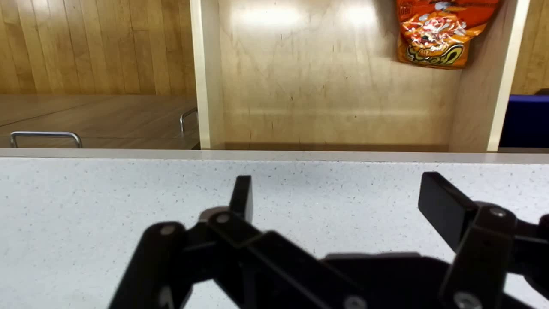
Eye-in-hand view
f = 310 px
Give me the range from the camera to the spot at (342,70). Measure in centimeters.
About 45 centimeters from the camera.
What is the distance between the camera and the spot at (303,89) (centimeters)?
46 centimeters.
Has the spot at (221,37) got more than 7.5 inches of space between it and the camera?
Yes.
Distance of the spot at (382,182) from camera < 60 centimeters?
Yes.
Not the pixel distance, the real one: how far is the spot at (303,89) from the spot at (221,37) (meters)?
0.14 meters
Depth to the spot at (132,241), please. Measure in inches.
15 inches.
